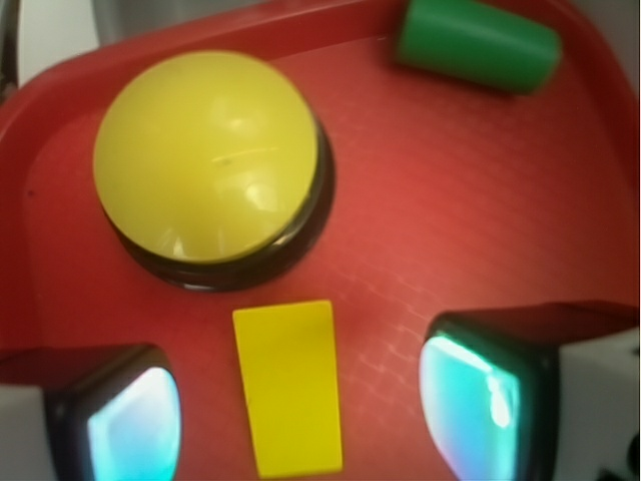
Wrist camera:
deeper of the green cylinder at 479,46 and the yellow button at 208,155:
The green cylinder.
required jaw opening for the yellow button at 208,155:
0.068 m.
farther one between the yellow wedge block at 287,385 and the red tray at 421,242:
The red tray.
